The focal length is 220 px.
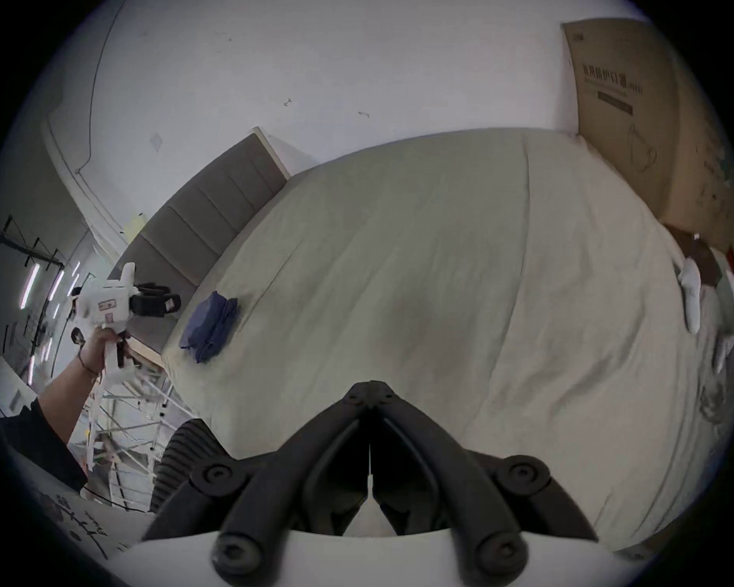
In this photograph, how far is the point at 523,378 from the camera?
194 millimetres

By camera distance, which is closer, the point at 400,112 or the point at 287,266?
the point at 287,266

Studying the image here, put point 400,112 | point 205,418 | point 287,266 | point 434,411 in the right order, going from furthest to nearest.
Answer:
1. point 400,112
2. point 287,266
3. point 205,418
4. point 434,411

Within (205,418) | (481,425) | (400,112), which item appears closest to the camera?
(481,425)

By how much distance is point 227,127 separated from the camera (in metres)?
0.899

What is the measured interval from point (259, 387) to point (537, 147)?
937 mm

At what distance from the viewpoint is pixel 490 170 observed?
0.438 meters

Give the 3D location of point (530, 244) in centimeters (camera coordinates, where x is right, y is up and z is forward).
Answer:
(26.0, 7.8, 28.3)

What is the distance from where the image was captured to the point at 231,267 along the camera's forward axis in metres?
0.675

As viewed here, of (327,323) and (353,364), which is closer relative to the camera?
(353,364)

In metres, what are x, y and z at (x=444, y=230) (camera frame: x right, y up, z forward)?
(0.140, 0.114, 0.373)

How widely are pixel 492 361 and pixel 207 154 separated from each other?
186.3 centimetres

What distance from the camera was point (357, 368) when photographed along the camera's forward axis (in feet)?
0.935

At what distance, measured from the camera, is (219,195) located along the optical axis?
788 mm

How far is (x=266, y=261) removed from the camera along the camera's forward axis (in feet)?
1.883

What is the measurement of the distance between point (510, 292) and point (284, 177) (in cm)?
126.9

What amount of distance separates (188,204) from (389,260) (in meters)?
0.886

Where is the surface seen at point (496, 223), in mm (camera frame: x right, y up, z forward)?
(230, 124, 335)

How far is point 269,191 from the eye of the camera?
102.6 cm

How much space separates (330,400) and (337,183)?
2.322 ft

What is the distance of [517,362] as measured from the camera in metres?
0.206

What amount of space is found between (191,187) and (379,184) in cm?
79.3

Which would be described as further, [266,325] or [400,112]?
[400,112]
